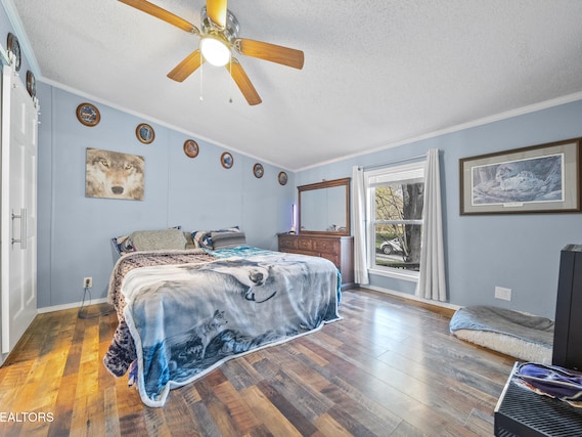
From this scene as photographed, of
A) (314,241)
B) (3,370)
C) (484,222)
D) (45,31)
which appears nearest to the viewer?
(3,370)

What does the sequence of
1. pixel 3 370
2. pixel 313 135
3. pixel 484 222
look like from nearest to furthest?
1. pixel 3 370
2. pixel 484 222
3. pixel 313 135

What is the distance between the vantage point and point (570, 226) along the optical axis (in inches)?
91.2

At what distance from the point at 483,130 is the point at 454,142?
0.29 meters

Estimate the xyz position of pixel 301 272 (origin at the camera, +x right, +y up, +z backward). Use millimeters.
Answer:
(97, -541, -2449)

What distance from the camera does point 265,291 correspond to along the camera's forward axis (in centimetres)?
217

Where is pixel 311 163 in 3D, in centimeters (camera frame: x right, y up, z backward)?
(40, 110, -488)

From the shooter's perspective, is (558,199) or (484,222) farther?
(484,222)

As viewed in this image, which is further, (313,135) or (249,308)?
(313,135)

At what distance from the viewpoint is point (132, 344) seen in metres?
1.53

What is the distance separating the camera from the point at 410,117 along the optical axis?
2879 millimetres

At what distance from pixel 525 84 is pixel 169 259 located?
12.5 ft

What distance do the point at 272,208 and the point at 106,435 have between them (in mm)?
4095

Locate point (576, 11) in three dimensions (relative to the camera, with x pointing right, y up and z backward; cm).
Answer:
(176, 127, -154)

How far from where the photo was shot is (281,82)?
2516mm

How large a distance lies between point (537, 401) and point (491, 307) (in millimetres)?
2382

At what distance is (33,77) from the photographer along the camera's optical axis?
2.61m

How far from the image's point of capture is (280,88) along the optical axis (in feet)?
8.61

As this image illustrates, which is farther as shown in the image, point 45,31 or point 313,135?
point 313,135

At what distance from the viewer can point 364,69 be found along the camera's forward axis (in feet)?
7.23

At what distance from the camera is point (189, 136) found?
3.98 metres

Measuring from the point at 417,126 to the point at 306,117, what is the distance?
1.39 meters

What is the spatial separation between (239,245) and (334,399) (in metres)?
2.47
